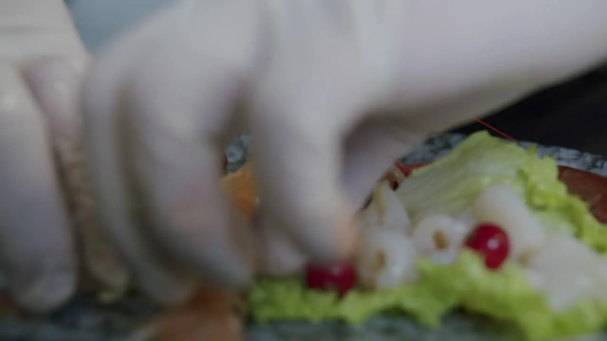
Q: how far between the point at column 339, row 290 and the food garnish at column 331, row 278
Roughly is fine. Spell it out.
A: five millimetres
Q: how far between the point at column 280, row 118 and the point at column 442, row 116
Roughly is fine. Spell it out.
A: fifty-nine millimetres
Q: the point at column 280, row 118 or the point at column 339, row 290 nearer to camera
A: the point at column 280, row 118
